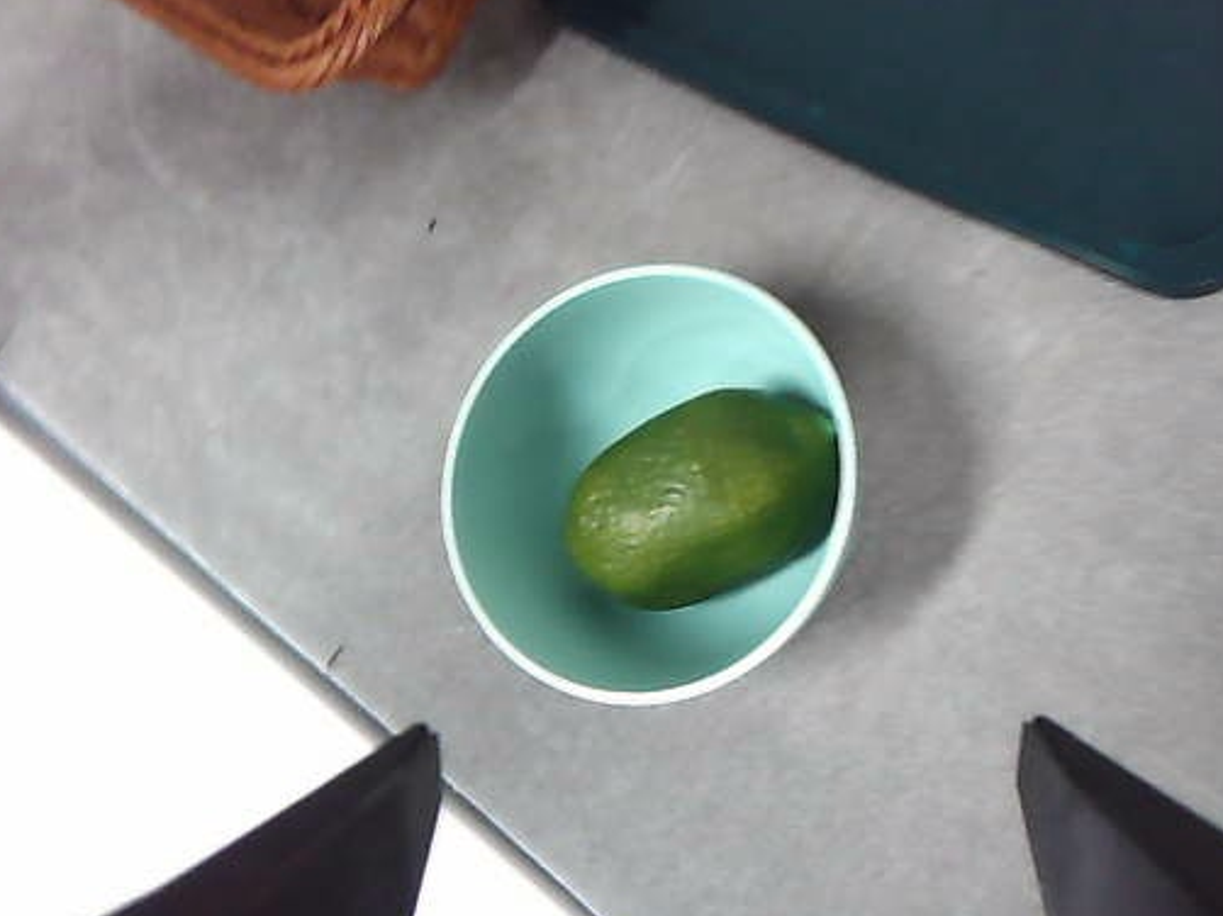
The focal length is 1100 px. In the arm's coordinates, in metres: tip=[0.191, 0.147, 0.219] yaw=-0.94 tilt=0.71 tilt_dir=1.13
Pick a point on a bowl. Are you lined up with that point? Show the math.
Bowl: at (512, 425)
Spot straight below the gripper: (995, 763)
Gap right in the image ≈ -0.129 m
Gap up in the image ≈ 0.095 m
Image right, in the arm's axes = (cos(yaw), sin(yaw)) = (cos(-0.94), sin(-0.94)) = (0.590, -0.808)
Image up, in the arm's axes = (-sin(yaw), cos(yaw)) = (0.808, 0.590)
Move = gap right × image right + gap up × image up = -0.129 × (0.590, -0.808) + 0.095 × (0.808, 0.590) = (0.001, 0.160) m
Target = tip + move = (0.191, 0.147) + (0.001, 0.160) = (0.192, 0.307) m
Distance to move = √(0.001² + 0.160²) = 0.160 m
Lined up (within 0.02 m)? 0.160 ≥ 0.02, so no
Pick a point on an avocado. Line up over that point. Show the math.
Avocado: at (702, 500)
Spot straight below the gripper: (995, 763)
Gap right in the image ≈ -0.065 m
Gap up in the image ≈ 0.066 m
Image right, in the arm's axes = (cos(yaw), sin(yaw)) = (cos(-0.94), sin(-0.94)) = (0.590, -0.808)
Image up, in the arm's axes = (-sin(yaw), cos(yaw)) = (0.808, 0.590)
Move = gap right × image right + gap up × image up = -0.065 × (0.590, -0.808) + 0.066 × (0.808, 0.590) = (0.015, 0.091) m
Target = tip + move = (0.191, 0.147) + (0.015, 0.091) = (0.206, 0.238) m
Distance to move = √(0.015² + 0.091²) = 0.092 m
Lined up to begin with (within 0.02 m)? 0.092 ≥ 0.02, so no
